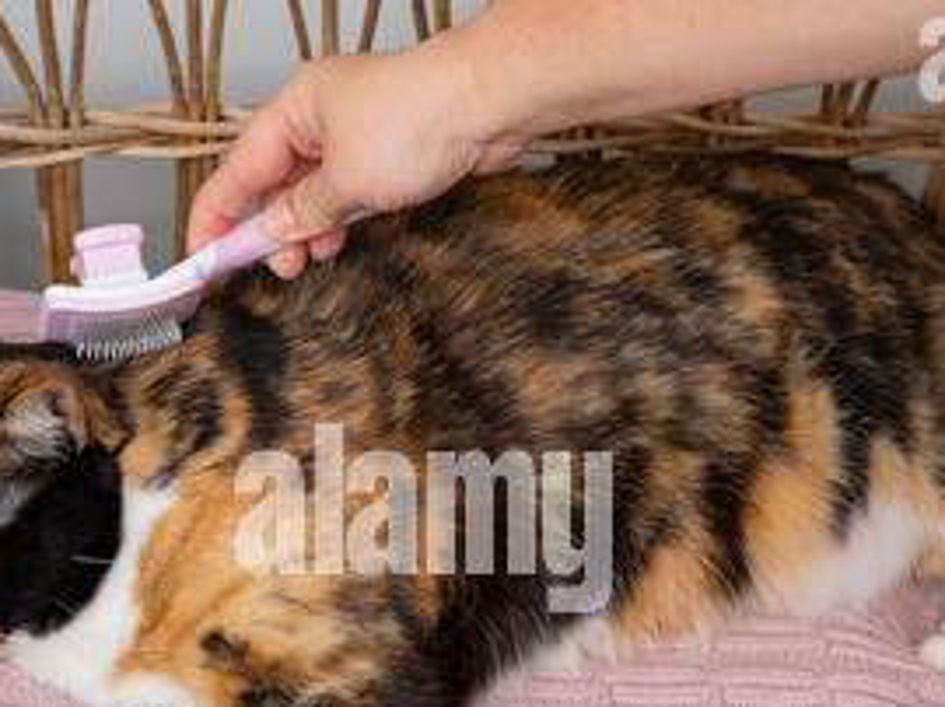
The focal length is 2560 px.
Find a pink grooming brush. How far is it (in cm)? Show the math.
Location: (138, 295)
Opposite edges: (43, 327), (274, 239)
Size in pixels = √((274 − 43)² + (327 − 239)²) = 247 px
Actual size ≈ 9.5 cm
Distance = focal length × actual size / size in pixels = 2560 × 9.5 / 247 = 98.5 cm
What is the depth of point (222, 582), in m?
0.97
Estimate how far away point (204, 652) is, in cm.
97.8
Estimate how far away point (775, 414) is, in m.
1.06
